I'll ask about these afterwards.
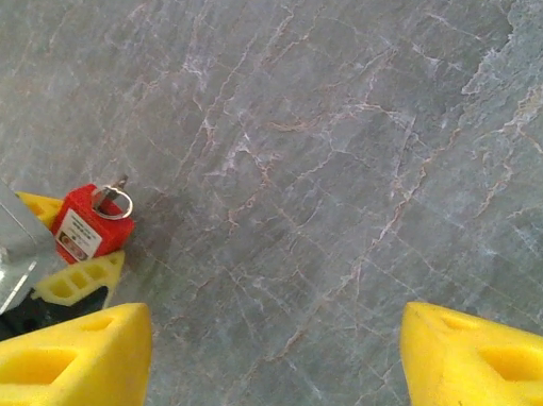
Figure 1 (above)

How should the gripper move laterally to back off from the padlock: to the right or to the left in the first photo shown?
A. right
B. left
A.

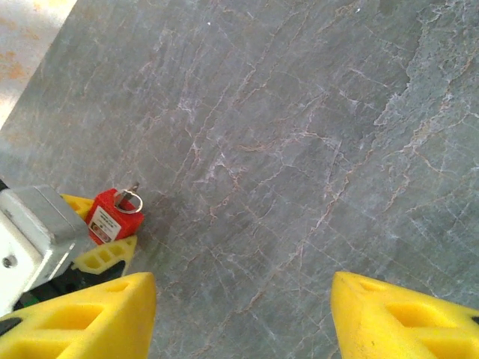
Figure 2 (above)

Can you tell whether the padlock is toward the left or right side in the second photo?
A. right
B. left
B.

